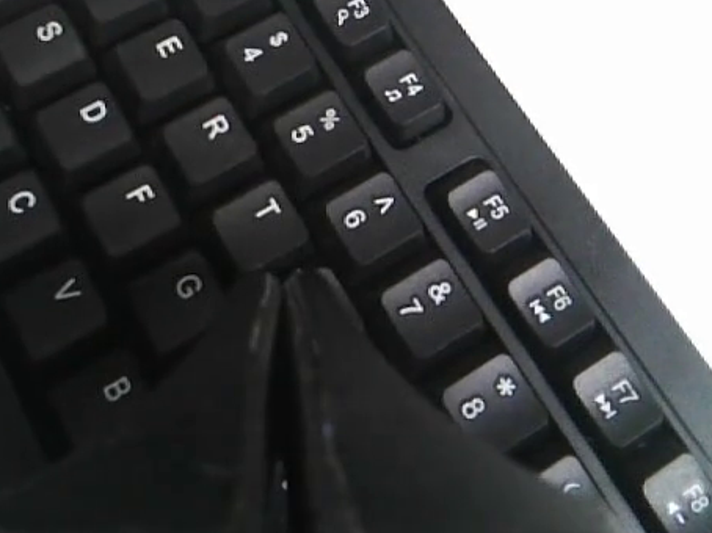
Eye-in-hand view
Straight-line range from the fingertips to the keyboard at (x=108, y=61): 2.7 inches.
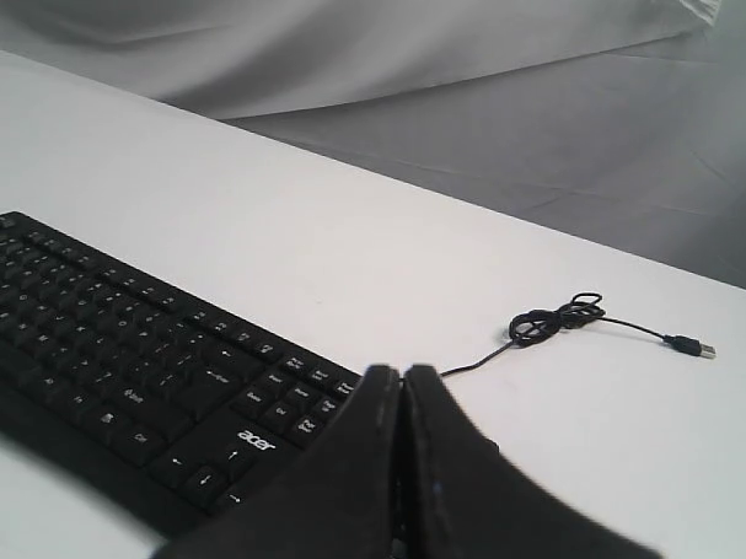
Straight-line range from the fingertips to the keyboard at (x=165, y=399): 10.3 inches.
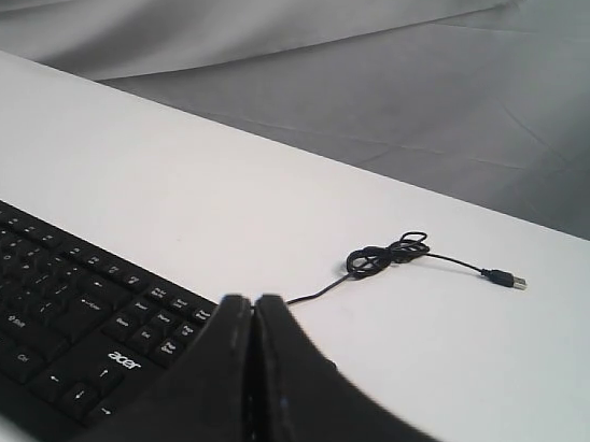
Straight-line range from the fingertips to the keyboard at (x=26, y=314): 10.8 inches.
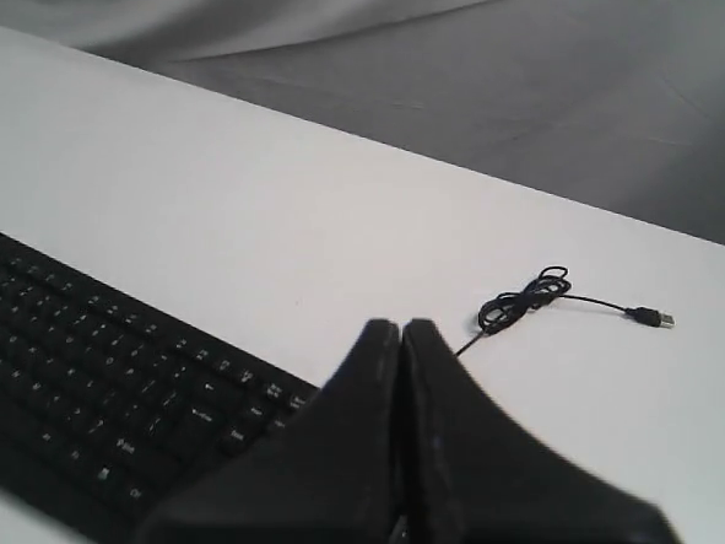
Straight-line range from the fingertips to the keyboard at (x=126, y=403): 13.1 inches.
